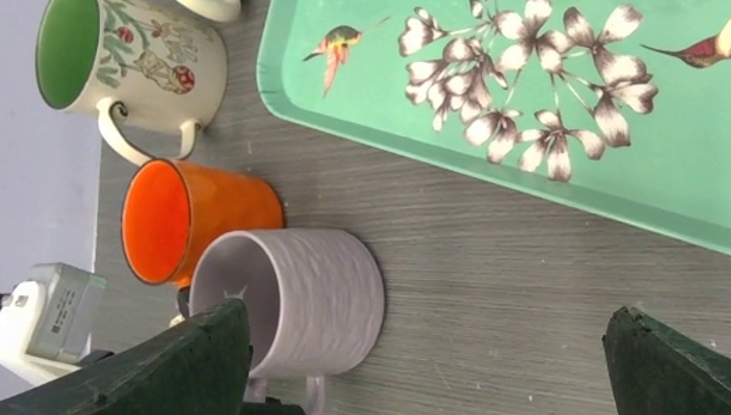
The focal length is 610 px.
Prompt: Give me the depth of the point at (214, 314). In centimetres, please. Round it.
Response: 14 centimetres

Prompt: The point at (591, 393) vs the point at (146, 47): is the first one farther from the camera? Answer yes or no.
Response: no

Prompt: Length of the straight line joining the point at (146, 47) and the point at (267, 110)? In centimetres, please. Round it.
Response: 10 centimetres

